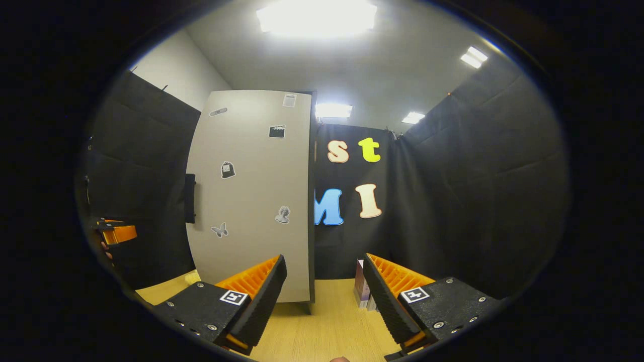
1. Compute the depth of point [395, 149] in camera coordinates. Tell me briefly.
The camera is separated from point [395, 149] by 129.2 cm.
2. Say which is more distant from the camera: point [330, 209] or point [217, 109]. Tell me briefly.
Of point [330, 209] and point [217, 109], the more remote from the camera is point [330, 209].
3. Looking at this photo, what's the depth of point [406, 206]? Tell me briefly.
Measured from the camera, point [406, 206] is 99.7 cm away.
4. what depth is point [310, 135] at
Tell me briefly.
Along the camera's viewing axis, point [310, 135] is 48.5 cm out.
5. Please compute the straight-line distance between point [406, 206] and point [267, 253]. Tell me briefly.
Point [406, 206] and point [267, 253] are 93.5 cm apart.
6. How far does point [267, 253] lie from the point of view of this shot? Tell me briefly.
In camera coordinates, point [267, 253] has a depth of 42.6 cm.
